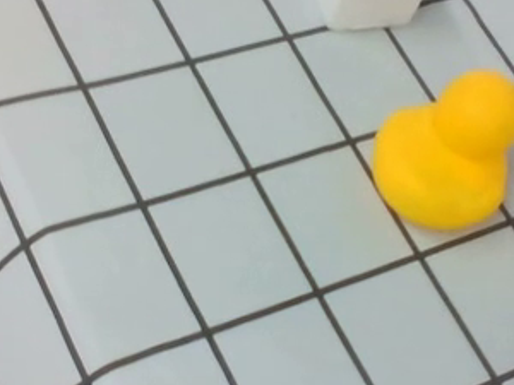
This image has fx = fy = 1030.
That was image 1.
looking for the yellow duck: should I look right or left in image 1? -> right
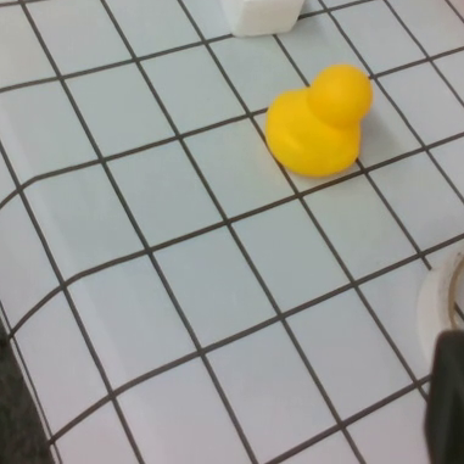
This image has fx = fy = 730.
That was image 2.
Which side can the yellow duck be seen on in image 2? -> right
